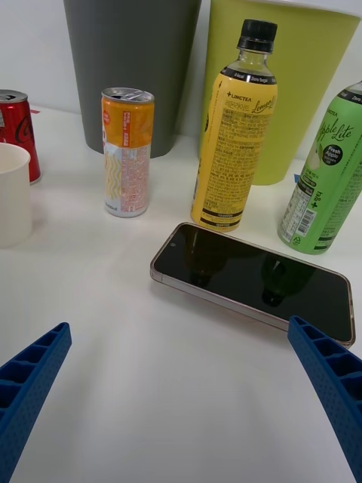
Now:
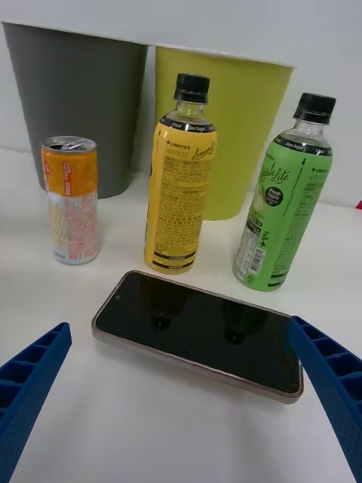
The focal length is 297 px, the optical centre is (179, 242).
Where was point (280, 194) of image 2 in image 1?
[339, 152]
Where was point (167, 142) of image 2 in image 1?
[228, 94]
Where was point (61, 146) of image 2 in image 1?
[120, 97]
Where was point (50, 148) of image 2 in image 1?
[111, 97]
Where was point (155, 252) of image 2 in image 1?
[204, 209]
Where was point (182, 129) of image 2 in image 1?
[244, 80]
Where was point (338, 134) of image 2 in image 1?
out of view
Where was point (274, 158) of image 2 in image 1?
[337, 114]
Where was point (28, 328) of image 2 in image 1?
[86, 269]
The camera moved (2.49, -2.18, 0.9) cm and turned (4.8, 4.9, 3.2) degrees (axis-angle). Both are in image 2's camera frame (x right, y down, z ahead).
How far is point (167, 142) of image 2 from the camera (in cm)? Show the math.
Match in image 1: (228, 94)
Lens distortion: small
With the camera's turn undone = (228, 94) rotated by (-4.8, -4.9, -3.2) degrees = (194, 123)
Disparity in x = 194 - 167 = 27 px
Pixels from centre = 194 - 179 = 15 px
Depth = (focal length * move right - pixels from centre * move ahead) / disparity = (297 * 2.49 - 15 * 0.9) / 27 = (739.53 - 13.5) / 27 = 726.03 / 27 = 26.9 cm
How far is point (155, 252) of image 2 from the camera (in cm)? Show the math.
Match in image 1: (204, 209)
Lens distortion: small
With the camera's turn undone = (204, 209) rotated by (-4.8, -4.9, -3.2) degrees = (177, 233)
Disparity in x = 177 - 155 = 22 px
Pixels from centre = 177 - 179 = -2 px
Depth = (focal length * move right - pixels from centre * move ahead) / disparity = (297 * 2.49 - (-2) * 0.9) / 22 = (739.53 - (-1.8)) / 22 = 741.33 / 22 = 33.7 cm
